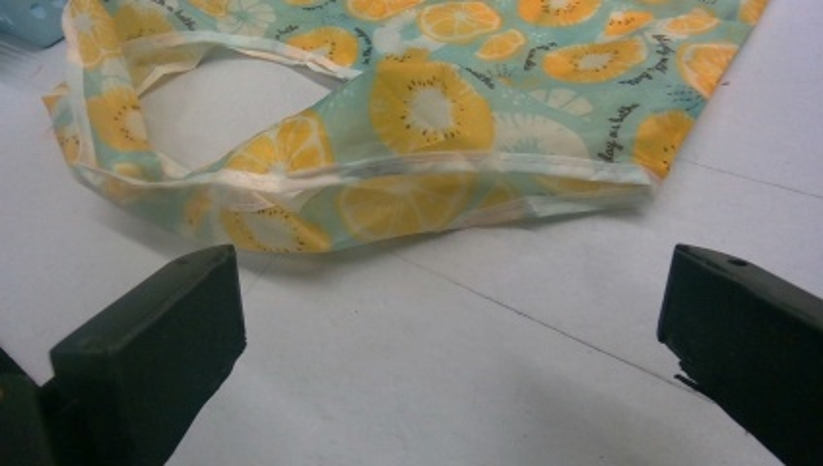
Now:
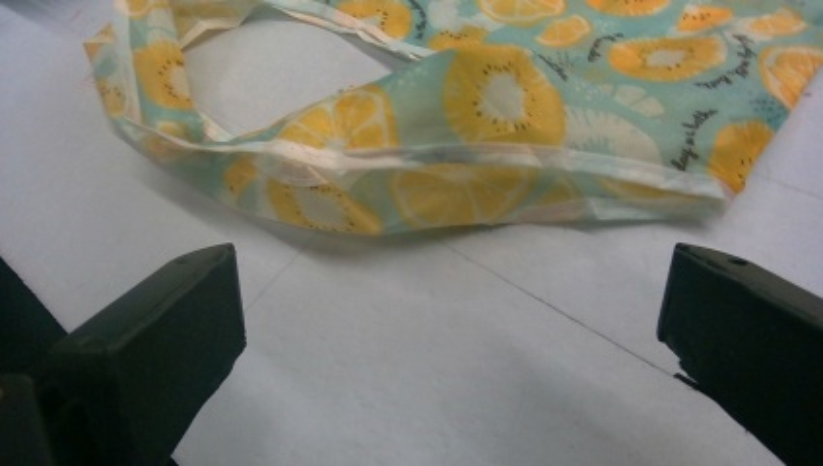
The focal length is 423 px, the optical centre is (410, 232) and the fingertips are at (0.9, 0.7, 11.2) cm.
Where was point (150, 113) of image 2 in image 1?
[106, 157]
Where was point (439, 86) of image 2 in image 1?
[366, 104]
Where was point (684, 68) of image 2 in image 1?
[610, 69]
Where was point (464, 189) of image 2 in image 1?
[408, 200]
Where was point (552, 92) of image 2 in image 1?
[479, 100]
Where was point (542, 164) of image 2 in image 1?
[476, 168]
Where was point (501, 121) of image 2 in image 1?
[431, 131]
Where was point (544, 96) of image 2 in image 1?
[472, 105]
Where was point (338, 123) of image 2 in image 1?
[281, 148]
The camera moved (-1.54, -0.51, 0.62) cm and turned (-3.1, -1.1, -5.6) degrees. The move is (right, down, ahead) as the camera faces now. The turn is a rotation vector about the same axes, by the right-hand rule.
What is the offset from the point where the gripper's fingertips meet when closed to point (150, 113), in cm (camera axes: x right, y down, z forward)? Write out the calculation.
Match in image 1: (106, 157)
Lens distortion: small
Without the rotation = (106, 157) rotated by (3.1, 1.1, 5.6) degrees = (124, 105)
Parallax in x = 124 − 150 = -26 px
Pixels from centre = 124 − 410 = -286 px
Depth = (focal length × move right − pixels from centre × move ahead) ÷ parallax = (423 × (-1.54) − (-286) × 0.62) ÷ (-26) = (-651.42 − (-177.32)) ÷ (-26) = -474.1 ÷ (-26) = 18.2 cm
Right of the camera = (x − centre x) × depth ÷ focal length = (150 − 410) × 18.2 ÷ 423 = -11.2 cm
Down from the camera = (y − centre y) × depth ÷ focal length = (113 − 232) × 18.2 ÷ 423 = -5.1 cm
From the fingertips = (right, down, depth) − fingertips = (-11.2, -5.1, 18.2) − (0.9, 0.7, 11.2) = (-12.1, -5.8, 7.0) cm
Between the fingers? no
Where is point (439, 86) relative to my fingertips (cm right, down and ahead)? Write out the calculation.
Match in image 1: (366, 104)
Lens distortion: small
Without the rotation = (366, 104) rotated by (3.1, 1.1, 5.6) degrees = (387, 75)
Parallax in x = 387 − 439 = -52 px
Pixels from centre = 387 − 410 = -23 px
Depth = (focal length × move right − pixels from centre × move ahead) ÷ parallax = (423 × (-1.54) − (-23) × 0.62) ÷ (-52) = (-651.42 − (-14.26)) ÷ (-52) = -637.16 ÷ (-52) = 12.3 cm
Right of the camera = (x − centre x) × depth ÷ focal length = (439 − 410) × 12.3 ÷ 423 = 0.8 cm
Down from the camera = (y − centre y) × depth ÷ focal length = (86 − 232) × 12.3 ÷ 423 = -4.2 cm
From the fingertips = (right, down, depth) − fingertips = (0.8, -4.2, 12.3) − (0.9, 0.7, 11.2) = (-0.1, -4.9, 1.1) cm
Between the fingers? no
